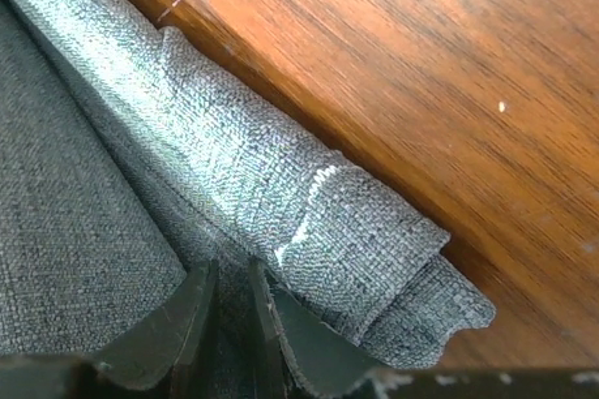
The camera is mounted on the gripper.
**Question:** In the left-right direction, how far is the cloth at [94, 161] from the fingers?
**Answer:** Left 1.6 inches

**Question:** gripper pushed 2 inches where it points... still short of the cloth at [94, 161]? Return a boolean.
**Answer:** False

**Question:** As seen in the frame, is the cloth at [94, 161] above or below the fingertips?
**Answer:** Above

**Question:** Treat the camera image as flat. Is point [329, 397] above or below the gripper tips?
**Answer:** Below

